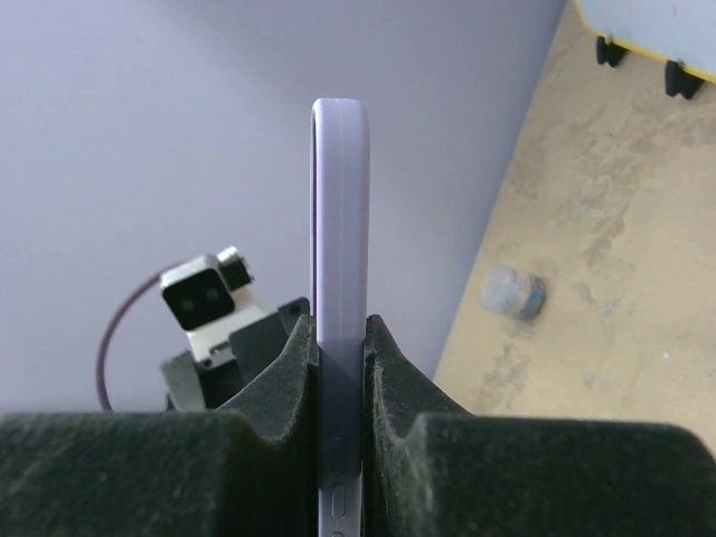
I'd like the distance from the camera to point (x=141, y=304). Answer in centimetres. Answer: 74.2 centimetres
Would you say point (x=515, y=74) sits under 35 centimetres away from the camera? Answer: no
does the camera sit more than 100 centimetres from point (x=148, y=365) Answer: no
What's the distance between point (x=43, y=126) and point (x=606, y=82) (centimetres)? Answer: 76.1 centimetres
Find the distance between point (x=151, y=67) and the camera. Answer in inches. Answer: 27.8 inches
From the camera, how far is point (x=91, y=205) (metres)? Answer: 0.714 metres
